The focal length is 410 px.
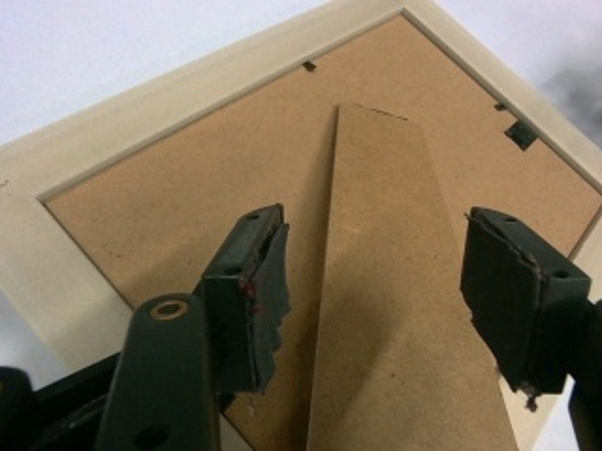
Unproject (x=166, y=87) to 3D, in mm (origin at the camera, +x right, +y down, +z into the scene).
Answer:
(-55, -57, 172)

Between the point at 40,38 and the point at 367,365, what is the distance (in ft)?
0.654

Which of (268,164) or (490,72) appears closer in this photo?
(268,164)

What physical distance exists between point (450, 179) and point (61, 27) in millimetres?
194

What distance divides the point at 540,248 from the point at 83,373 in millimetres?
84

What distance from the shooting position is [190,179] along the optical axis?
0.161m

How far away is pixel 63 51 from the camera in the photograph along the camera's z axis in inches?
7.59

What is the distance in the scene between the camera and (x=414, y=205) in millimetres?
156

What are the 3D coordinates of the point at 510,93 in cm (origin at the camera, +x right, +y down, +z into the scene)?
(11.6, -7.4, 21.5)

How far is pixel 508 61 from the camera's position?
25.9cm

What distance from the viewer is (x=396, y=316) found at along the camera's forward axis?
0.409 feet

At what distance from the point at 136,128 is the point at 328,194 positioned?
0.256 feet

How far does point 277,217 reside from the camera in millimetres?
103

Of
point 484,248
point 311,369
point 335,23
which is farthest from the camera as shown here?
point 335,23

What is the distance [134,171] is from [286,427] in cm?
10.5

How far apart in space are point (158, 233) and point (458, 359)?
10.8cm

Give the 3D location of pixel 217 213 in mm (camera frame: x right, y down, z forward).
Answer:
(-31, -5, 157)

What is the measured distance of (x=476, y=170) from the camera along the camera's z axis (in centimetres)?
19.2

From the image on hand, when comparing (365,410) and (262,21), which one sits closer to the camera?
(365,410)

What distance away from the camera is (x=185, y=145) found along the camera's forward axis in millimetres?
167

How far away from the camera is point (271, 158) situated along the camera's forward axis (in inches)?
6.78

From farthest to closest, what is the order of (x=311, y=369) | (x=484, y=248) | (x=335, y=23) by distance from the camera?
1. (x=335, y=23)
2. (x=311, y=369)
3. (x=484, y=248)

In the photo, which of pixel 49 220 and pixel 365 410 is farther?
pixel 49 220
